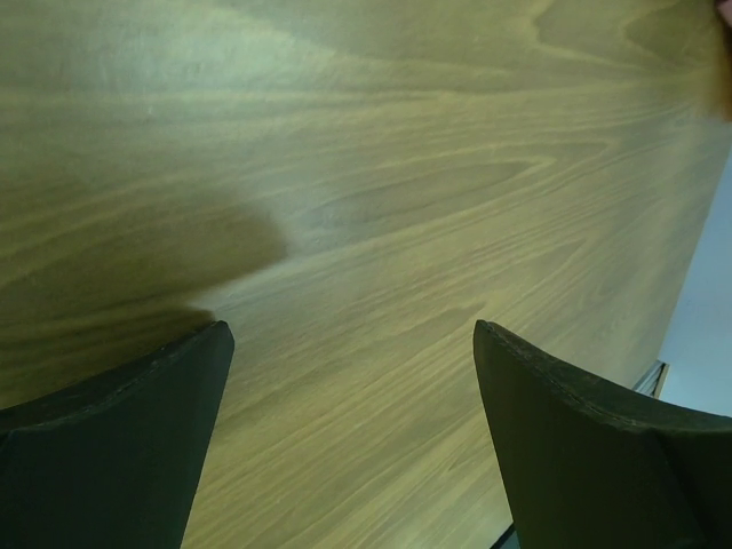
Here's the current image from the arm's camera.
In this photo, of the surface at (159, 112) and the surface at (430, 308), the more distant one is the surface at (430, 308).
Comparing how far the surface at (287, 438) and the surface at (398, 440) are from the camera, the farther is the surface at (398, 440).
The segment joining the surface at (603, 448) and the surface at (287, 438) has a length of one hundred forty-nine millimetres.
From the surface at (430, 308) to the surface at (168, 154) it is one hundred fifty millimetres.
